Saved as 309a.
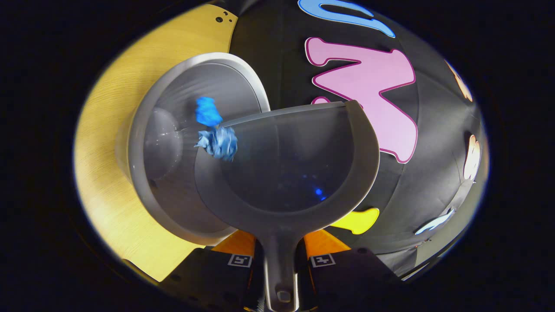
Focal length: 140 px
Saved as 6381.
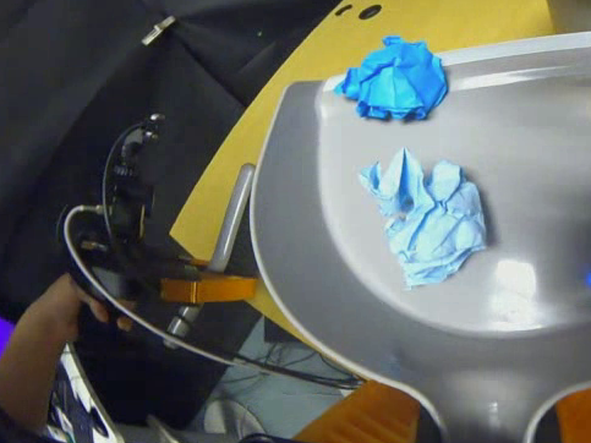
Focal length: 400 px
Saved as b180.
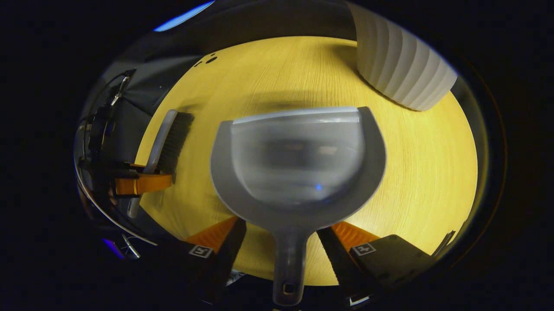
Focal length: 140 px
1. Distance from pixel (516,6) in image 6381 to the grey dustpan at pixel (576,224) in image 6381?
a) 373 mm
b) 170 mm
a) 373 mm
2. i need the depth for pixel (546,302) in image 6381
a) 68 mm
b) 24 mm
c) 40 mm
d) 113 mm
d) 113 mm
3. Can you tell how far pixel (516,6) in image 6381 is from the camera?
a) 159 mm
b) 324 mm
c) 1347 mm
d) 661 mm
b) 324 mm
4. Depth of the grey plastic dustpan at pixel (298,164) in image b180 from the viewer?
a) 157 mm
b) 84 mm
a) 157 mm
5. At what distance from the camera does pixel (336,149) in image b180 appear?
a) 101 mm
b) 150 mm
b) 150 mm
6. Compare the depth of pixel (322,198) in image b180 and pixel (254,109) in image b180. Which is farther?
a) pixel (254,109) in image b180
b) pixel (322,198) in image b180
a) pixel (254,109) in image b180
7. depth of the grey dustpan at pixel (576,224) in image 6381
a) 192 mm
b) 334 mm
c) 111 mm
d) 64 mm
c) 111 mm
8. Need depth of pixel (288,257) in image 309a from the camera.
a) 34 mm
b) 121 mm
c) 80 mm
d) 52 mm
c) 80 mm
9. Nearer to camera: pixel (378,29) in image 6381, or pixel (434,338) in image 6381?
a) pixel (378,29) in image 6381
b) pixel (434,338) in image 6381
b) pixel (434,338) in image 6381
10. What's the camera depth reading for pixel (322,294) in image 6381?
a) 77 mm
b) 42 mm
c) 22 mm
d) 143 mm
d) 143 mm
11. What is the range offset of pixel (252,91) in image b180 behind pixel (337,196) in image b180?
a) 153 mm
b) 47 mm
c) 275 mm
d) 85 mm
d) 85 mm
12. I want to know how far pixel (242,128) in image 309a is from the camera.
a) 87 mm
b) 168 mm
b) 168 mm
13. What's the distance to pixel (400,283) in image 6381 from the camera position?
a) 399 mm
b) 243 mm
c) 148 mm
c) 148 mm
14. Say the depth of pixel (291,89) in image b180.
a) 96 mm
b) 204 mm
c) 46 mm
b) 204 mm
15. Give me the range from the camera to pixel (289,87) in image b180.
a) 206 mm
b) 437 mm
a) 206 mm
